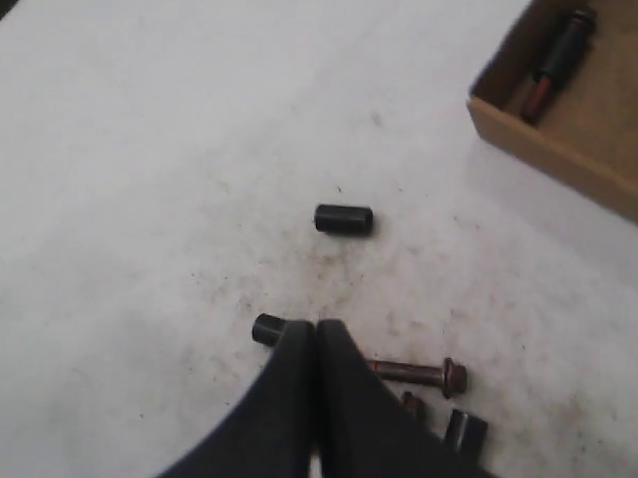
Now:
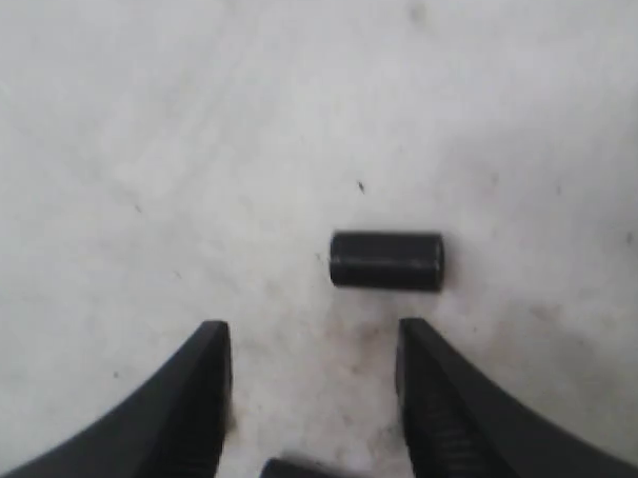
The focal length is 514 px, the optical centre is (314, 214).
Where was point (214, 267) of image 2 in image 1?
[255, 220]
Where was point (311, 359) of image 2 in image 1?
[298, 270]
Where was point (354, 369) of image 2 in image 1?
[319, 275]
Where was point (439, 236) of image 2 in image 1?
[370, 209]
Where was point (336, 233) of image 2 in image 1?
[319, 204]
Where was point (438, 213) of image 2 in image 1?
[374, 202]
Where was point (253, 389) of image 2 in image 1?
[264, 284]
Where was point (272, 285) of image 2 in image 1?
[284, 232]
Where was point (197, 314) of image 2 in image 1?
[242, 244]
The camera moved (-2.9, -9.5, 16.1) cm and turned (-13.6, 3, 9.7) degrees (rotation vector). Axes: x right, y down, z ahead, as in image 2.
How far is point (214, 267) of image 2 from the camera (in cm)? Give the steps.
In image 1: (255, 220)
Lens distortion: small
Corrected for the turn = (255, 220) rotated by (13.6, -3, -9.7) degrees = (217, 109)
Parallax in y = 109 - 267 = -158 px
Pixels from centre = 109 - 214 = -105 px
Depth = (focal length * move down - pixels from centre * move ahead) / parallax = (514 * (-9.5) - (-105) * 16.1) / (-158) = (-4883 - (-1690.5)) / (-158) = -3192.5 / (-158) = 20.2 cm
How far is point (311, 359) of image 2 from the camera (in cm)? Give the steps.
In image 1: (298, 270)
Lens distortion: small
Corrected for the turn = (298, 270) rotated by (13.6, -3, -9.7) degrees = (270, 152)
Parallax in y = 152 - 359 = -207 px
Pixels from centre = 152 - 214 = -62 px
Depth = (focal length * move down - pixels from centre * move ahead) / parallax = (514 * (-9.5) - (-62) * 16.1) / (-207) = (-4883 - (-998.2)) / (-207) = -3884.8 / (-207) = 18.8 cm
